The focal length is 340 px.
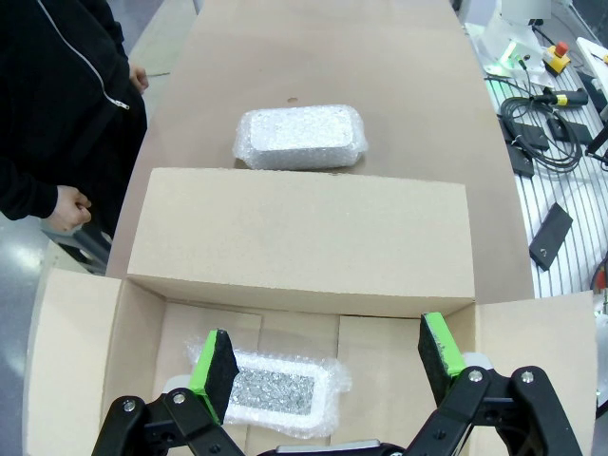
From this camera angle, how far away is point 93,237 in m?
1.018

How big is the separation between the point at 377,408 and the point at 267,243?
225 mm

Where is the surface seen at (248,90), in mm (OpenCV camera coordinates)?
(-92, -237, 538)

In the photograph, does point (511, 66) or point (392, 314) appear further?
point (511, 66)

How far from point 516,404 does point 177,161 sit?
507 millimetres

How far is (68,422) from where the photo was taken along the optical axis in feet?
0.828

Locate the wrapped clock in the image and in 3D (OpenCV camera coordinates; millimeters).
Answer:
(280, 391), at (-23, 159, 318)

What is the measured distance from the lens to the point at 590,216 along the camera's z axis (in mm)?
586

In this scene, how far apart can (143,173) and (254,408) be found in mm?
373

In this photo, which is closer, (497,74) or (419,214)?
(419,214)

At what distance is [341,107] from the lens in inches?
17.76

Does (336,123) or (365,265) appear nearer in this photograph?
(365,265)

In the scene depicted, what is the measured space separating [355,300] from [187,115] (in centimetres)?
40.7

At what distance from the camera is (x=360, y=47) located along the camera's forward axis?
1.895ft

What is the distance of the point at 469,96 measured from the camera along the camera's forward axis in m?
0.529

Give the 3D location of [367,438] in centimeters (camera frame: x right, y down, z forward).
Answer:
(7.2, 23.3, 33.6)

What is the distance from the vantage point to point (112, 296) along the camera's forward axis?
0.304 metres

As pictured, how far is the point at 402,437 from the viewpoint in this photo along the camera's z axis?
335 millimetres
